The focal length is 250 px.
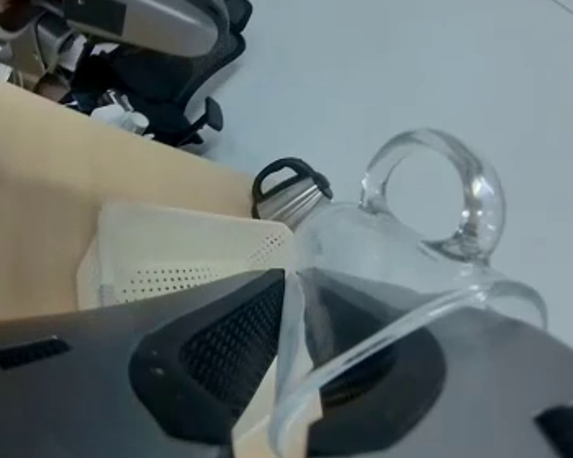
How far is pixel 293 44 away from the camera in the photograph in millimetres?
974

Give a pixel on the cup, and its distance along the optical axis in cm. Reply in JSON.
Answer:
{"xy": [424, 233], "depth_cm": 73.4}

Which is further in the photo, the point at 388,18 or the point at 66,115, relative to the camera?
the point at 388,18

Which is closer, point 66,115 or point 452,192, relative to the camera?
point 66,115

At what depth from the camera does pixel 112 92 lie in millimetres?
782

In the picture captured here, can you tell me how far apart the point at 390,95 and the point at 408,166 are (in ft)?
0.921

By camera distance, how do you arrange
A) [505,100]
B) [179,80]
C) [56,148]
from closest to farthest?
[56,148] → [505,100] → [179,80]

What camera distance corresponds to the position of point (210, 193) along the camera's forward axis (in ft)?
2.014

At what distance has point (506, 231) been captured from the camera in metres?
0.613

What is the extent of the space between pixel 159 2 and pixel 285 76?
3.615 ft

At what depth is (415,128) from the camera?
0.740 m

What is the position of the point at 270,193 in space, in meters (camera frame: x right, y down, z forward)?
(-0.043, -0.096, 0.684)

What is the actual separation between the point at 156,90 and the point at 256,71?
20.22 inches

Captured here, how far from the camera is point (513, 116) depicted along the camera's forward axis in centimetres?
57.3

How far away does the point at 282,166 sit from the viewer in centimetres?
64.8

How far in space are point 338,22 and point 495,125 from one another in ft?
2.699

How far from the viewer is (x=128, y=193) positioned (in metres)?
0.421

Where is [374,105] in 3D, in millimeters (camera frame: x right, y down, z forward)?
(333, -445, 805)
